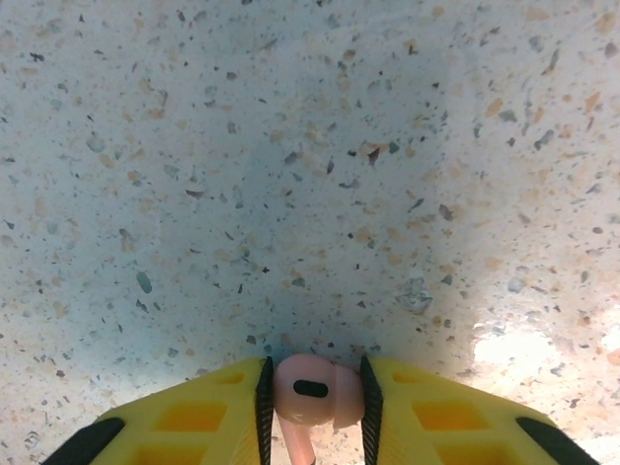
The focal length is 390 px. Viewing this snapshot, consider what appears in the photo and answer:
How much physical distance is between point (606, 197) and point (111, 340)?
0.118 meters

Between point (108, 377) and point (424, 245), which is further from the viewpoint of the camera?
point (108, 377)

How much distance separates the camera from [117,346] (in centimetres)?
10.1

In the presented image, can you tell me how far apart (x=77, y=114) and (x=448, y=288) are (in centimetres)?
9.0

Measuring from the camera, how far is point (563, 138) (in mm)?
72

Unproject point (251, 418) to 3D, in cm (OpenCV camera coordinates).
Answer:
(-1.0, 3.3, 6.8)

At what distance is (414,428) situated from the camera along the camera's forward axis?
0.196ft

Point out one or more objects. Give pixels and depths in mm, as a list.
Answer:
- salmon-pink earbud [312, 389]: 85 mm

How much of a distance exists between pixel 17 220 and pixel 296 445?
89 mm

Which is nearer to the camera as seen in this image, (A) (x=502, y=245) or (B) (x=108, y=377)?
(A) (x=502, y=245)

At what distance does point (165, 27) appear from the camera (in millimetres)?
77

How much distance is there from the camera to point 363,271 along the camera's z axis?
0.280 feet

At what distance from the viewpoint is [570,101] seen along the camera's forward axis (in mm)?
70

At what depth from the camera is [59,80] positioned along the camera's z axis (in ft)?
0.271

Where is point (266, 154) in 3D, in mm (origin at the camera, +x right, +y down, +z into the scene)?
(-9, -16, 81)

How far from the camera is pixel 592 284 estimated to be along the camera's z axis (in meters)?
0.079

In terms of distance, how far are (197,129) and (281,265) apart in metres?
0.034

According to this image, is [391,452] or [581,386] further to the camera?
[581,386]
